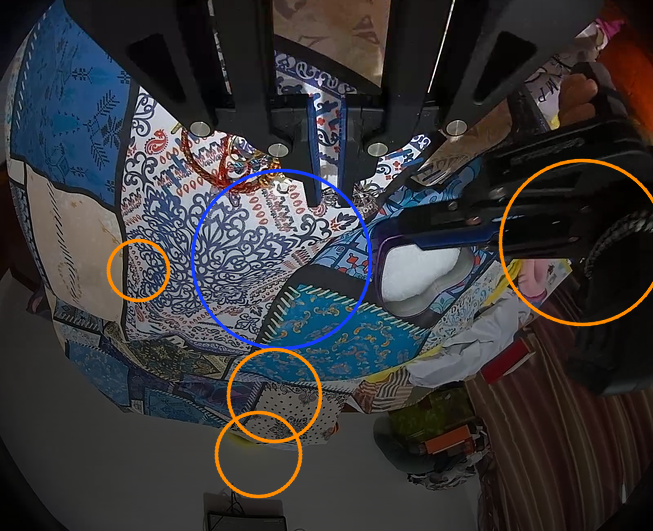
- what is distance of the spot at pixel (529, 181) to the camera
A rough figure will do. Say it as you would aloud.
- seven centimetres
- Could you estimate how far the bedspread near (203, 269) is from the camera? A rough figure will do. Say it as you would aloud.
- sixteen centimetres
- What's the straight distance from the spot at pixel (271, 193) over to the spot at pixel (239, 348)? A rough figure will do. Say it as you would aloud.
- twenty-two centimetres
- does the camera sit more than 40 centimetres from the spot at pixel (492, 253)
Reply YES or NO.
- NO
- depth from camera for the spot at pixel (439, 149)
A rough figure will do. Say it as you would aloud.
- thirteen centimetres
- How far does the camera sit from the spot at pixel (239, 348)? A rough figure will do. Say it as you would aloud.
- twenty-eight centimetres
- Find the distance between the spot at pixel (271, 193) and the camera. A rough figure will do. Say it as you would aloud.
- fifteen centimetres
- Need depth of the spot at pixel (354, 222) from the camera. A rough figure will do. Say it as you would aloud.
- seventeen centimetres
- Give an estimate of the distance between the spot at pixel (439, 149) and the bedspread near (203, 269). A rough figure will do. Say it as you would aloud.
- seventeen centimetres
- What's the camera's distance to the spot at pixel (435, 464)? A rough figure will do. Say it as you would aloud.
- one hundred six centimetres
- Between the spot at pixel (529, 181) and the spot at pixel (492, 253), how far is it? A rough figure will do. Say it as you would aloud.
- twenty-two centimetres
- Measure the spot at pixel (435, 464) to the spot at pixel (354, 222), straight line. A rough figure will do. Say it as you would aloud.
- one hundred sixty-five centimetres
